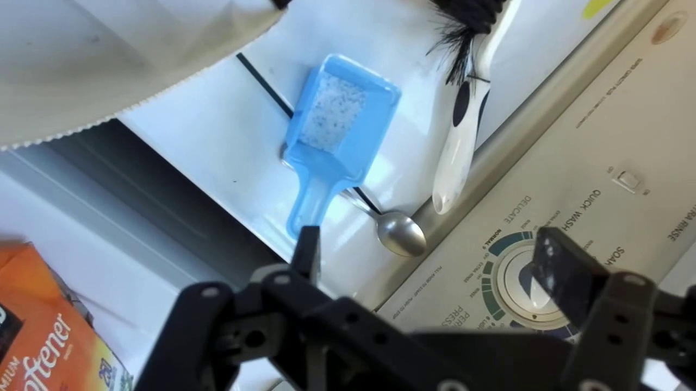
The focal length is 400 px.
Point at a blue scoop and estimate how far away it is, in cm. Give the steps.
Location: (349, 99)
Opposite edges: (290, 234), (363, 67)
Span in pixels = √((363 - 290)² + (234 - 67)²) = 182 px
Real span ≈ 12.2 cm
Depth = focal length × real span / span in pixels = 400 × 12.2 / 182 = 26.8 cm
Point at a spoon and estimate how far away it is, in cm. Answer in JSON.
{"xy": [399, 232], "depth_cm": 35.5}
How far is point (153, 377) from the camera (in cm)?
8.0
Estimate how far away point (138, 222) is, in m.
0.30
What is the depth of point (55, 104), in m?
0.20
